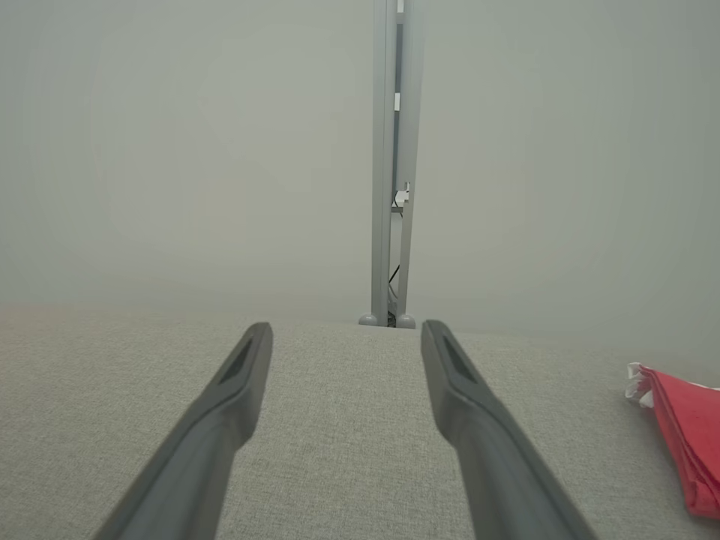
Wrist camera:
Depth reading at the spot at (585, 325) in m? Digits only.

0.699

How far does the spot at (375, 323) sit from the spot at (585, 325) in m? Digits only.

0.394

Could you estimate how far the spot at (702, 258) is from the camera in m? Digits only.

0.629

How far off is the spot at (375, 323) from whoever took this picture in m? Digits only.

0.752

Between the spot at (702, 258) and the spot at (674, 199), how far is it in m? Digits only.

0.119

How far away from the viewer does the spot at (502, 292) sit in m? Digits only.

0.705

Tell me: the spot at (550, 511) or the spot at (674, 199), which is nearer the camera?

spot at (550, 511)

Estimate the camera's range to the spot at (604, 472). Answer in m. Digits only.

0.240

